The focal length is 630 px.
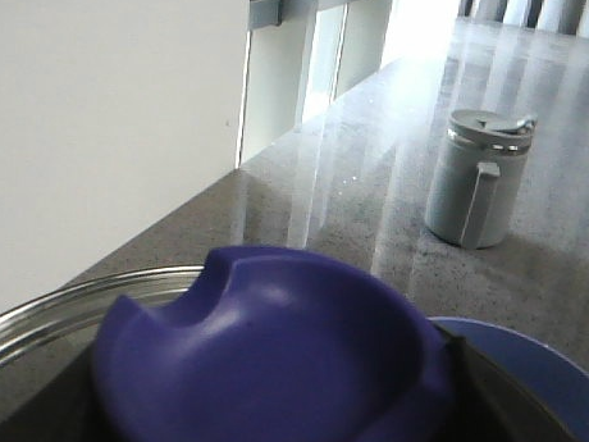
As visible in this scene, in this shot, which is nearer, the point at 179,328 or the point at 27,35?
the point at 179,328

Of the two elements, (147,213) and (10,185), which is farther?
(147,213)

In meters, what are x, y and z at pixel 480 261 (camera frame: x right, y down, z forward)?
(0.185, 0.041, 0.635)

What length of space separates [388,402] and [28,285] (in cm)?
41.1

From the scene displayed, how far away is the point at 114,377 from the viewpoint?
9.3cm

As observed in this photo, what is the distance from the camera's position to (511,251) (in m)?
0.663

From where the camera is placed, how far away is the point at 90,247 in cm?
51.8

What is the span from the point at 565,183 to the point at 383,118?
28.8 centimetres

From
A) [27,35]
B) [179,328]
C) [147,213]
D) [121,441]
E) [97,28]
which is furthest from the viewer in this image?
[147,213]

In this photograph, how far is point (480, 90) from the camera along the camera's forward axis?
125.5 centimetres

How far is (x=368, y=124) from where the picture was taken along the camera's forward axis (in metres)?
0.968

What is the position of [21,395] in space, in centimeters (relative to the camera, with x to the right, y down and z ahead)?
(-16.2, 10.3, 37.7)

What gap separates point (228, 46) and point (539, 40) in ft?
5.101

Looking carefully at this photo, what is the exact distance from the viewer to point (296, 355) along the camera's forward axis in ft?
0.370

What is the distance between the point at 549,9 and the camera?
84.46 inches

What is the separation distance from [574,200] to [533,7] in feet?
5.230

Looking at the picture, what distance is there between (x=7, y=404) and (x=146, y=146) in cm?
25.5

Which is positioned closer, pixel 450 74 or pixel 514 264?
pixel 514 264

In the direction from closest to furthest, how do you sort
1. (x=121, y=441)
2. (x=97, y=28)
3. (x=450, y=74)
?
(x=121, y=441), (x=97, y=28), (x=450, y=74)

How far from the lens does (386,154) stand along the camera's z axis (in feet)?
2.830

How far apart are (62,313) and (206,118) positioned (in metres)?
0.451

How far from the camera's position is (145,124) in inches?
21.35

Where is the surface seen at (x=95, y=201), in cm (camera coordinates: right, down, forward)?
(-16.1, -1.6, 50.6)
